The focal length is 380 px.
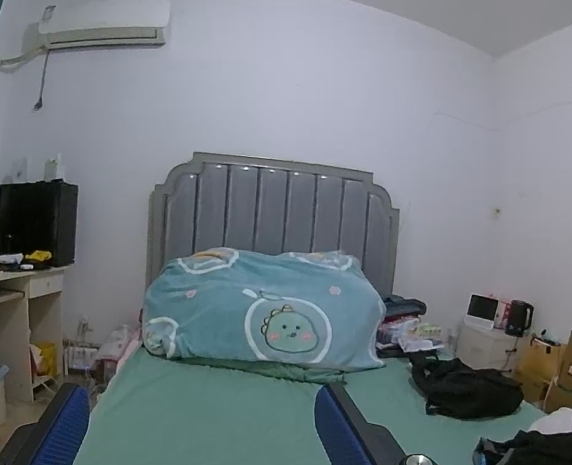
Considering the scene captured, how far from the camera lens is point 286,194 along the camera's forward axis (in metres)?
2.084

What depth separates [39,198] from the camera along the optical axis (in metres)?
1.591

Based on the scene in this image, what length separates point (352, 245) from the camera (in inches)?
85.16

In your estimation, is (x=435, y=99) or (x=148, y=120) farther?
(x=435, y=99)

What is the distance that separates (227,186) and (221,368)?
107.0 centimetres

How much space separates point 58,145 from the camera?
1.840 meters

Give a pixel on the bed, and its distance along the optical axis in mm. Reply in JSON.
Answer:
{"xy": [225, 437], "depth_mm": 788}

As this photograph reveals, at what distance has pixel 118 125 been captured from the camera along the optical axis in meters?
1.920

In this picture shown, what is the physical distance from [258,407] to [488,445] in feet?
2.127

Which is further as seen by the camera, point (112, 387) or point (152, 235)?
point (152, 235)

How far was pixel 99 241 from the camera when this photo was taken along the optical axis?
1.910 metres

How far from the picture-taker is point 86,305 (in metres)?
1.908

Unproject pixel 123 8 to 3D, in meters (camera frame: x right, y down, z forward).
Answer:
(-0.841, -1.339, 1.778)

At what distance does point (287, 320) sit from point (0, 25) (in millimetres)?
2240

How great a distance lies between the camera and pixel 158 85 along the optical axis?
1973 millimetres

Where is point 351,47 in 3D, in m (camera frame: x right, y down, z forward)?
(0.469, -1.187, 2.226)

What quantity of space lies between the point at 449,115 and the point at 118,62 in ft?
7.010

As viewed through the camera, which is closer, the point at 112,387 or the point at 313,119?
the point at 112,387
